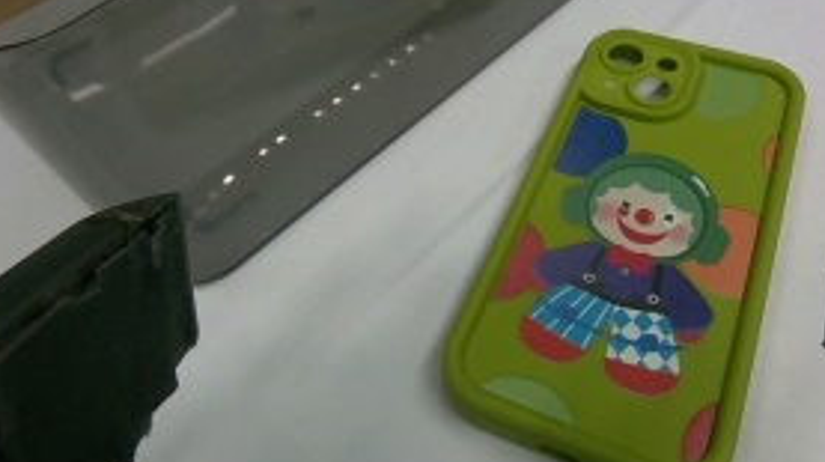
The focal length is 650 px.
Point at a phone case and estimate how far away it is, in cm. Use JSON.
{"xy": [600, 347], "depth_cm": 16.9}
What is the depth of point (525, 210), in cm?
19.5
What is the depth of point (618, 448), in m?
0.154
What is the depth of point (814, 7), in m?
0.255
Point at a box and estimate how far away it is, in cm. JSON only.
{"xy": [215, 4], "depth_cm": 28.7}
